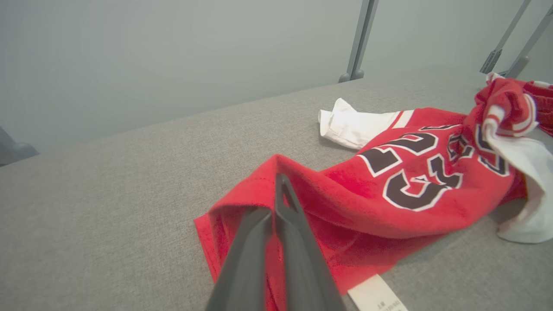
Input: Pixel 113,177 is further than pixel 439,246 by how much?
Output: 5.9 cm.
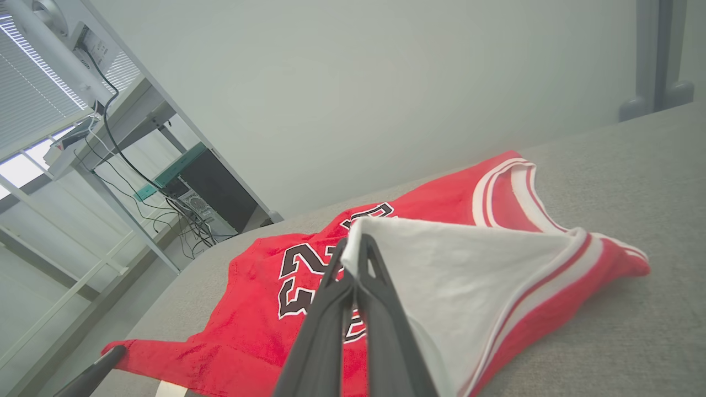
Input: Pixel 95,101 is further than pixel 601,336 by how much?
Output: 64.7 cm.
